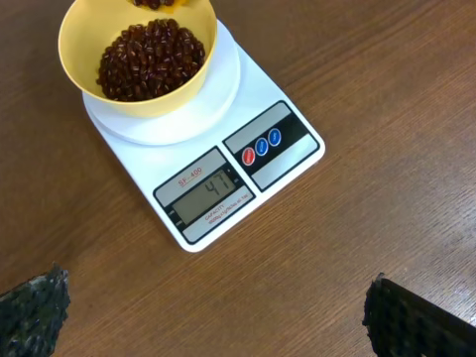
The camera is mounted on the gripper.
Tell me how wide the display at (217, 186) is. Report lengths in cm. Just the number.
2.0
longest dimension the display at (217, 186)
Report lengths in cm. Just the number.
5.2
